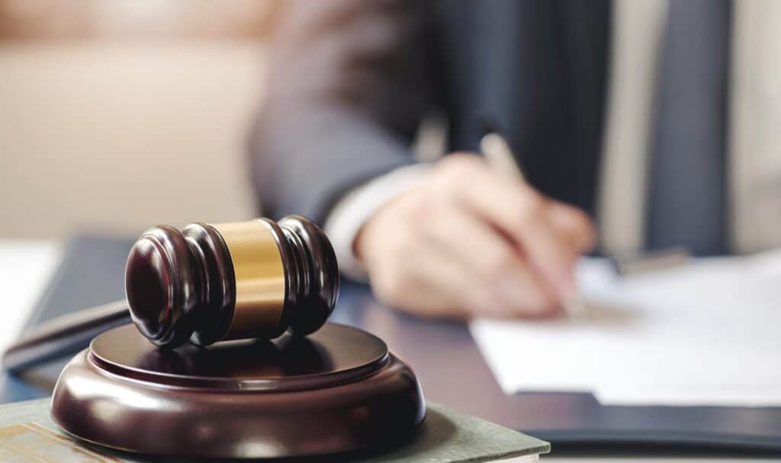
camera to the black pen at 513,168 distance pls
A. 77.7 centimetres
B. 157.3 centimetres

A. 77.7 centimetres

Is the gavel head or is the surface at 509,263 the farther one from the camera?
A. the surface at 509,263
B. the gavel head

A. the surface at 509,263

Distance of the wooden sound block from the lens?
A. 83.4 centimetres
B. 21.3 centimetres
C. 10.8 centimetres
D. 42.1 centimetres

D. 42.1 centimetres

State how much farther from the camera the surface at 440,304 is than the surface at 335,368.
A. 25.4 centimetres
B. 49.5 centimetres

A. 25.4 centimetres

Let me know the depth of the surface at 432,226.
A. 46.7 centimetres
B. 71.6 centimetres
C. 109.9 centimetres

B. 71.6 centimetres

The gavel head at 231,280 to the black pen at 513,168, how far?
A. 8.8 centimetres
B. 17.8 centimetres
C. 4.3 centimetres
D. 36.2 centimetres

D. 36.2 centimetres

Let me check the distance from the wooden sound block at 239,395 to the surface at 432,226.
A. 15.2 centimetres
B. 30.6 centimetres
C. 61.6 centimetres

B. 30.6 centimetres

